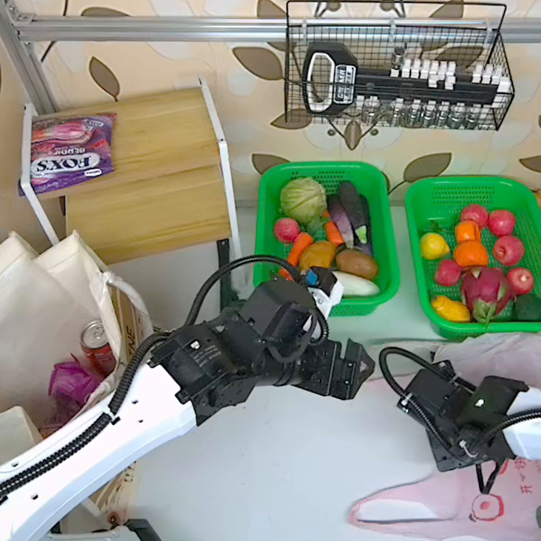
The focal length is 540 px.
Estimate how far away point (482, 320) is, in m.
0.903
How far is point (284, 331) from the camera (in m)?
0.553
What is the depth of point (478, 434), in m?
0.590
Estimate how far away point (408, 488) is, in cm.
83.7
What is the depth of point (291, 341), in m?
0.570
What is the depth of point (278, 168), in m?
1.167
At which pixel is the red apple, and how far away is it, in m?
(509, 251), 1.069 m
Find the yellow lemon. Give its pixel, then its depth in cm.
(433, 246), 109.1 cm
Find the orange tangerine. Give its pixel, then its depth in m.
(471, 253), 1.062 m
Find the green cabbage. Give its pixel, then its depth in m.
(304, 197), 1.117 m
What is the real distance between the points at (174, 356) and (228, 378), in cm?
5.6
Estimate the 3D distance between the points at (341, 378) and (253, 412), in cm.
34.5
